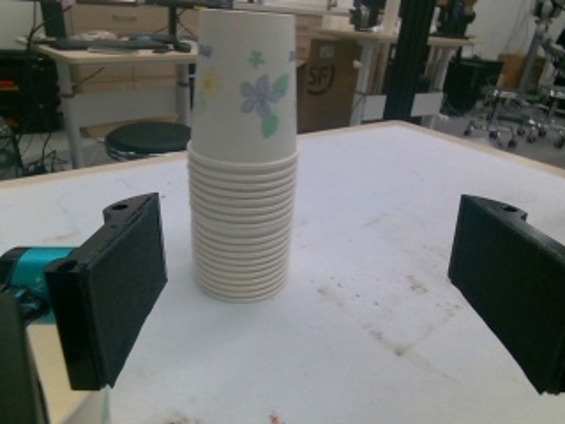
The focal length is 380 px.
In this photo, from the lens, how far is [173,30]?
1.897m

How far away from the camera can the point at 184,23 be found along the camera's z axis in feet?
7.550

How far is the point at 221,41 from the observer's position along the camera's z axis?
0.196 m

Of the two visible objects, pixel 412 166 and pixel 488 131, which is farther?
pixel 488 131

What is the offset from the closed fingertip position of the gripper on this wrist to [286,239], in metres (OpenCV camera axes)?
(-0.004, 0.012, 0.155)

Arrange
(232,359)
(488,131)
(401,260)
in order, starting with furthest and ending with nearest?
1. (488,131)
2. (401,260)
3. (232,359)

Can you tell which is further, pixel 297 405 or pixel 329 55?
pixel 329 55

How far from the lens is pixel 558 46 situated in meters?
3.553

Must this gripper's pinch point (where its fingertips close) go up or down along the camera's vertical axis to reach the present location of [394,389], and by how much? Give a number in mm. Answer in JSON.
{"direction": "down", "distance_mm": 92}

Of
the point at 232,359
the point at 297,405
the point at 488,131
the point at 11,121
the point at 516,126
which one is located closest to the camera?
the point at 297,405

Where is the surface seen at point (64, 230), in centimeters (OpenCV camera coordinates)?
(-19.0, 1.6, 32.8)

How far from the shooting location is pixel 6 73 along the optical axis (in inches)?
87.17

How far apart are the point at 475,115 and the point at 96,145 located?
3.435m

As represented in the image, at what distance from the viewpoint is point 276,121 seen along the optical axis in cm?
21.7

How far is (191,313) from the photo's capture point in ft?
0.834

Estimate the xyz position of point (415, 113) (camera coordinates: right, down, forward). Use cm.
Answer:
(89.7, -66.0, 259.5)

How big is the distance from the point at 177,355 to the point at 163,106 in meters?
1.940

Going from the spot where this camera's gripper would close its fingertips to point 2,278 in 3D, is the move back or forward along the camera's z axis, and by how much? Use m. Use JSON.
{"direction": "back", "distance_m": 0.040}

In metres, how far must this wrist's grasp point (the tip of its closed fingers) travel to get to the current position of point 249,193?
0.119

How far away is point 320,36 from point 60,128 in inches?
71.48

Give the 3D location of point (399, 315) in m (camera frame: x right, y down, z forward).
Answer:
(0.082, 0.072, 0.269)

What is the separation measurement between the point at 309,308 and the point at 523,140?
12.027 feet

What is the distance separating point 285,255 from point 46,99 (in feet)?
8.760

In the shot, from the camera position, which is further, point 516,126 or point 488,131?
point 516,126

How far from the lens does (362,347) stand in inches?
9.50

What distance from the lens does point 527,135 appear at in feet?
11.191

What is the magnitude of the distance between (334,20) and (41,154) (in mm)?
1937
